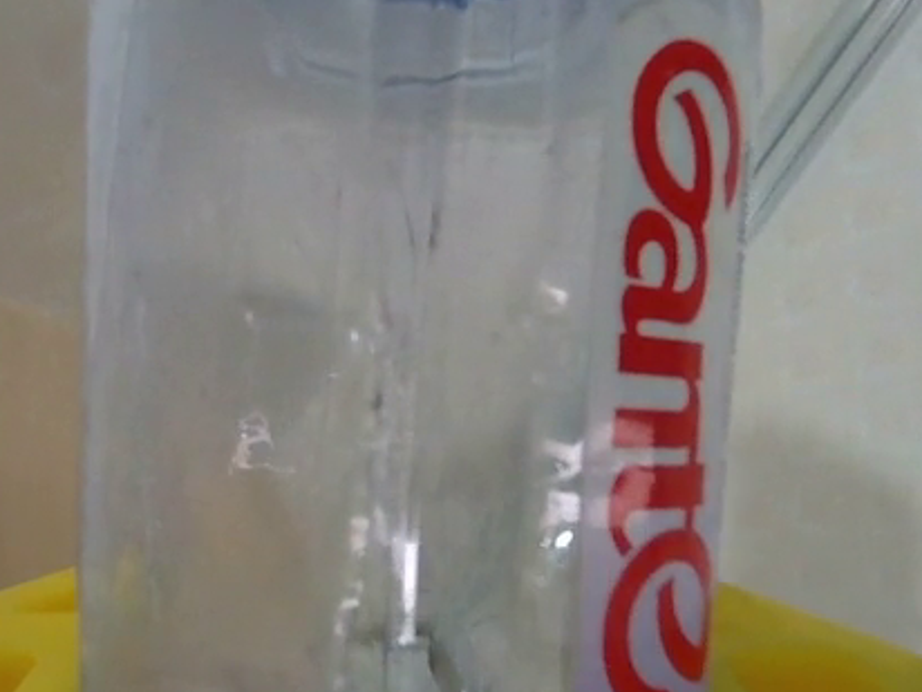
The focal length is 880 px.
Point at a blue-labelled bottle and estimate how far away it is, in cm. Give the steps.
Position in the image: (428, 83)
Endpoints: (88, 321), (732, 347)
Apparent size = √((732 − 88)² + (347 − 321)²) = 645 px
Real size ≈ 4.9 cm
Distance from the camera = focal length × real size / apparent size = 880 × 4.9 / 645 = 6.7 cm
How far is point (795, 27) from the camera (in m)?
0.598
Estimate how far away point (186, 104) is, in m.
0.066
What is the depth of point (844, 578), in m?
0.580
